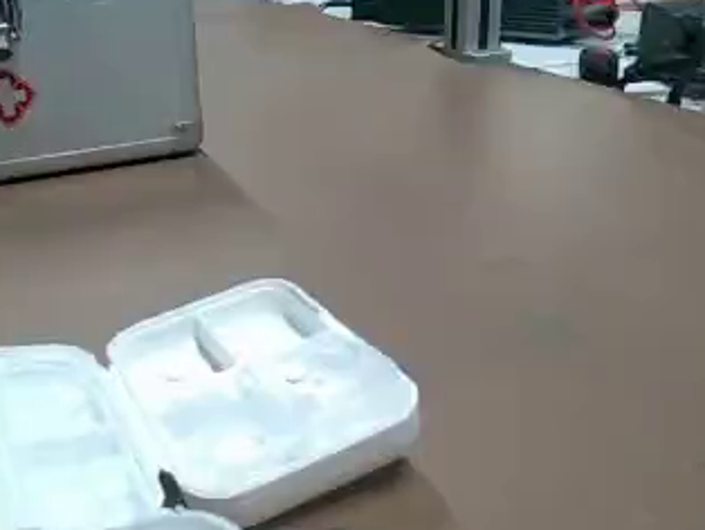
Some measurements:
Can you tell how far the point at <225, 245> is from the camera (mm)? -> Around 433mm.
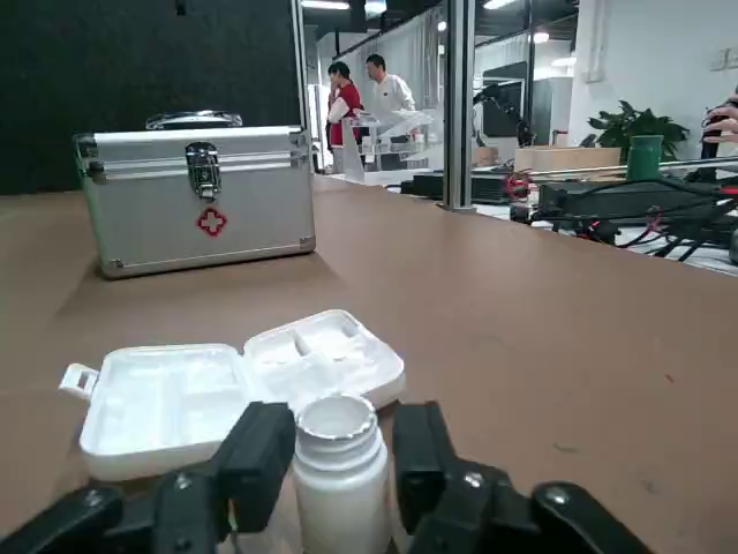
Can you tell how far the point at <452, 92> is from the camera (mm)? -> Around 790mm.
